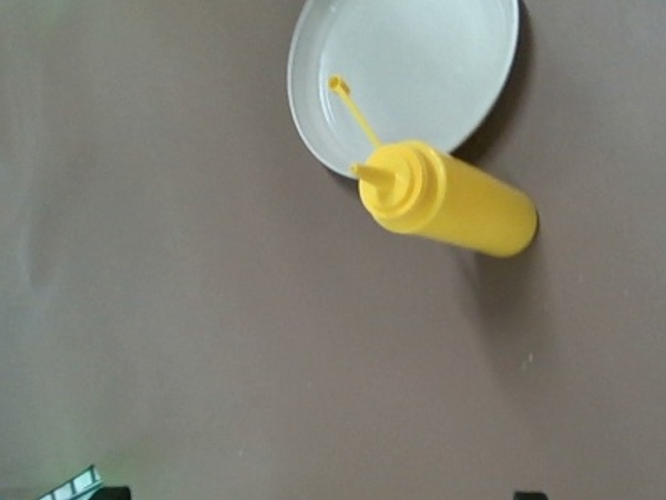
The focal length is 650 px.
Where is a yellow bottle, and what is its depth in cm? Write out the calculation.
Position in the image: (424, 193)
Endpoints: (426, 236), (461, 162)
Size in the image = √((461 − 426)² + (236 − 162)²) = 82 px
Real size ≈ 4.3 cm
Depth = focal length × real size / size in the image = 650 × 4.3 / 82 = 34.1 cm
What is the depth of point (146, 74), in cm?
67.6
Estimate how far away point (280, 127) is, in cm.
56.6
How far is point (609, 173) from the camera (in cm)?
40.7
